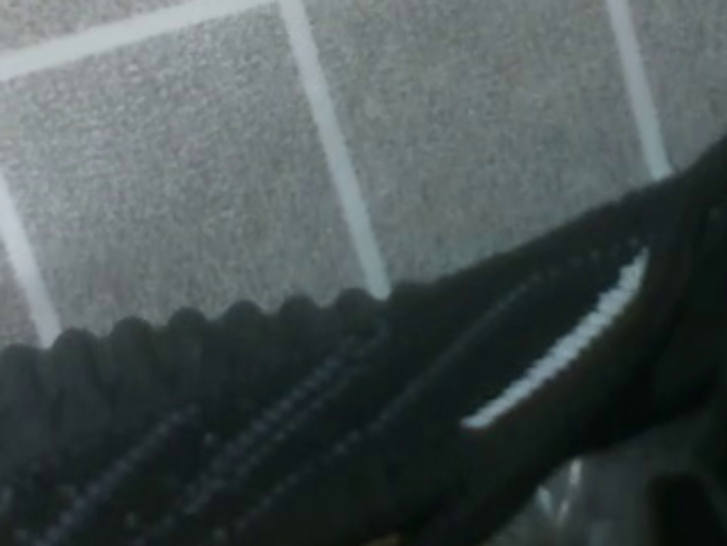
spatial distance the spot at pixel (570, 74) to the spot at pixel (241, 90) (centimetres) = 4.1
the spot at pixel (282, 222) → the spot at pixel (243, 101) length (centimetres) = 1.5
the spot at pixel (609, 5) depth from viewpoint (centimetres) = 17.2
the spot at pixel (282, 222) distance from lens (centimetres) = 16.8
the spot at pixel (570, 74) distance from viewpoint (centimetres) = 17.2
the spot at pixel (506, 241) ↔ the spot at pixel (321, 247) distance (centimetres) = 2.4
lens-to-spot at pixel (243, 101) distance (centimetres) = 16.6
